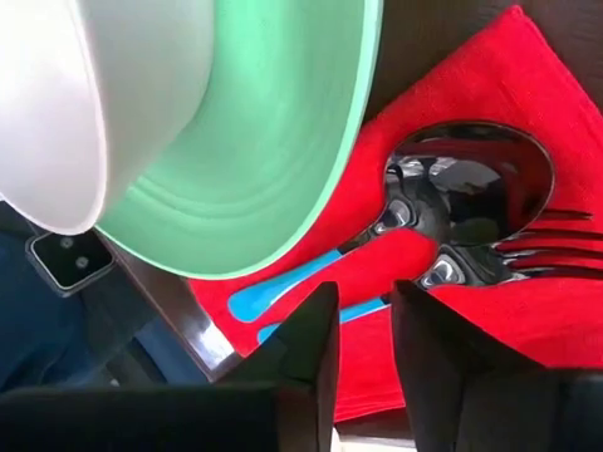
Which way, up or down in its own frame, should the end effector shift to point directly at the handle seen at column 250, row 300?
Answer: down
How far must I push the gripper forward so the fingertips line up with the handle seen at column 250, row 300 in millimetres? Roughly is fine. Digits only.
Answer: 109
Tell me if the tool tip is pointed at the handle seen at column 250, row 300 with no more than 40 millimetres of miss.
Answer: no
